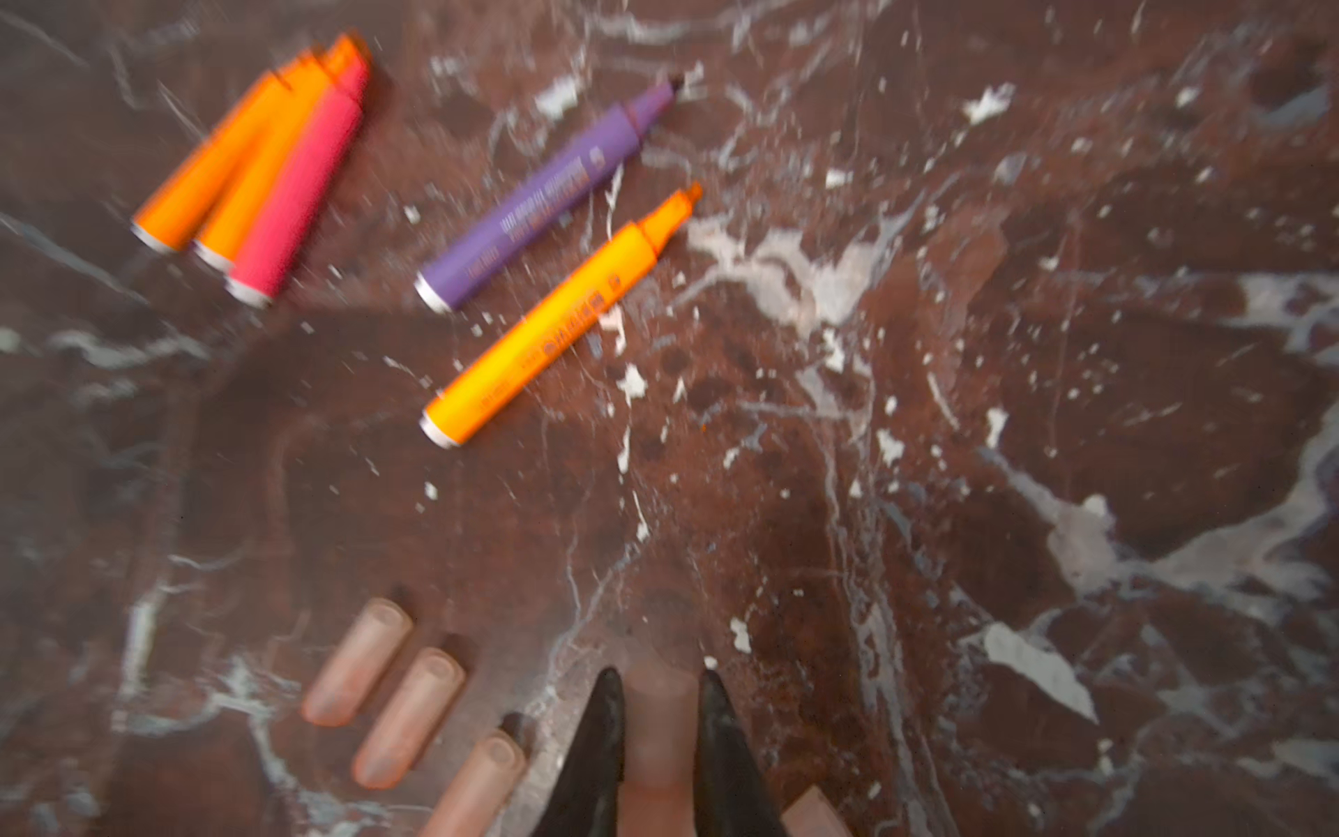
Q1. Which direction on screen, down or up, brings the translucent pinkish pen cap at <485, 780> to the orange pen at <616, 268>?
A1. up

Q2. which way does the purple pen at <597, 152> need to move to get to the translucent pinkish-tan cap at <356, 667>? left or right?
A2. left

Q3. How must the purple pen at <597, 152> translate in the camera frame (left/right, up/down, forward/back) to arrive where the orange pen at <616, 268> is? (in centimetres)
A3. right 0.8 cm; down 4.4 cm; back 1.3 cm

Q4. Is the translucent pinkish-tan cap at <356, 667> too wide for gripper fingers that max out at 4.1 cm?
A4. no

